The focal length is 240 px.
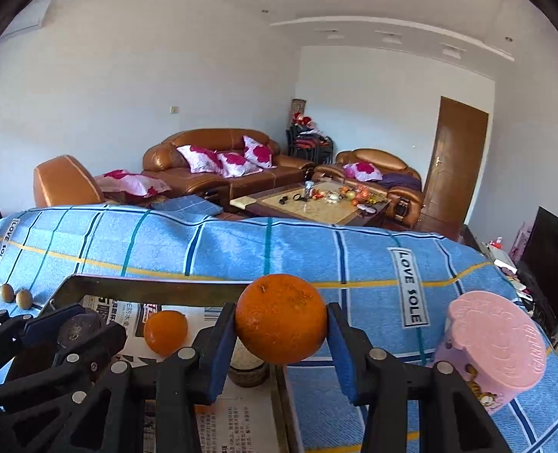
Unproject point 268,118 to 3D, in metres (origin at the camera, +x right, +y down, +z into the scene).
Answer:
(-0.179, -1.787, 3.606)

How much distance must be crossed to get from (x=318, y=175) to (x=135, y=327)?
319.8 centimetres

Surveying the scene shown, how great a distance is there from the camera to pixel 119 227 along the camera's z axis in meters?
0.24

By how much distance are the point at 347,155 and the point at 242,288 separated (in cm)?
369.1

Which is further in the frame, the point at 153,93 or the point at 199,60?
the point at 199,60

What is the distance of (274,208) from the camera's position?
1410 millimetres

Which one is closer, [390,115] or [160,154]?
[160,154]

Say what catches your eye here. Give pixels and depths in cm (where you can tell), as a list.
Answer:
- large orange [281,324]: 9.4 cm
- pink lidded container [495,351]

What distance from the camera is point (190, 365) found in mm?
65

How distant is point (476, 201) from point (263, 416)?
4375 millimetres

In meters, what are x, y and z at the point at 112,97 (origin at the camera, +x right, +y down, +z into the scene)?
(-1.577, -1.281, 1.577)

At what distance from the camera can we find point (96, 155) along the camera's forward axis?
166.1 centimetres

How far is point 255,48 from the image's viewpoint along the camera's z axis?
9.190 feet

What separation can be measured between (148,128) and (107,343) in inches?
102.60

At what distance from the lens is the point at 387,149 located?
348.8 cm

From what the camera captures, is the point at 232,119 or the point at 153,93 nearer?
the point at 153,93

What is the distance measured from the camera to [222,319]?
0.10 meters

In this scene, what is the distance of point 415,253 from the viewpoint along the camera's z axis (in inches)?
9.86
